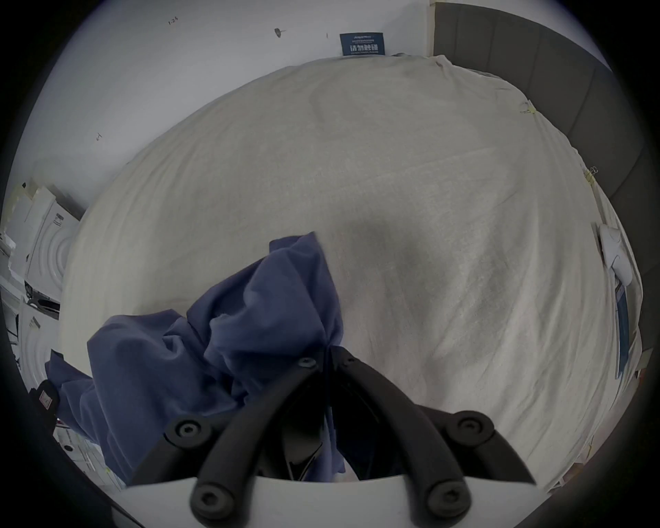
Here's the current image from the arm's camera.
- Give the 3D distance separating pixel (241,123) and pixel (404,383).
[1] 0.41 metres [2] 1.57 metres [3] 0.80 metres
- [1] 0.41 metres
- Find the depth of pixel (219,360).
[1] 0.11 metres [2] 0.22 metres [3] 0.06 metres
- [1] 0.11 metres
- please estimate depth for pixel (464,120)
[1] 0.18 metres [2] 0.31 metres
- [1] 0.18 metres
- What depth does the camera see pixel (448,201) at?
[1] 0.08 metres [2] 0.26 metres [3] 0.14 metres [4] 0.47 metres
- [3] 0.14 metres
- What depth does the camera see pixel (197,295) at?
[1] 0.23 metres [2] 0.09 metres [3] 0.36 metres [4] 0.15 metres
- [4] 0.15 metres
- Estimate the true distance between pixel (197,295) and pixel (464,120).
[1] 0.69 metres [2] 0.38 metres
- [2] 0.38 metres
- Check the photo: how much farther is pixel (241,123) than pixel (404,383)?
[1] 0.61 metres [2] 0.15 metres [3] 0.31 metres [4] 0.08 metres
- [2] 0.15 metres
